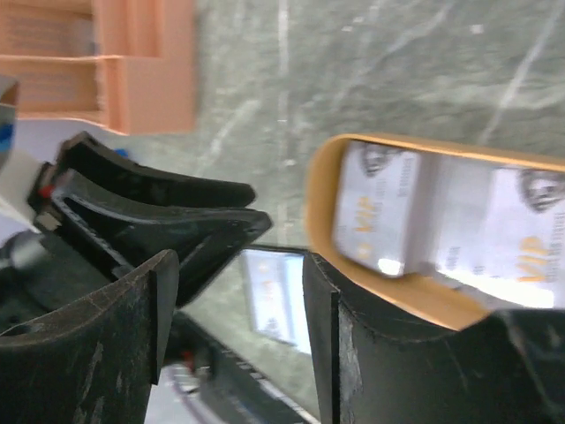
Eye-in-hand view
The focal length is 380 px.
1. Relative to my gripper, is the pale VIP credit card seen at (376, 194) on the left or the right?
right
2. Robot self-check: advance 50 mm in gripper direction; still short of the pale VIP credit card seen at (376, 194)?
yes
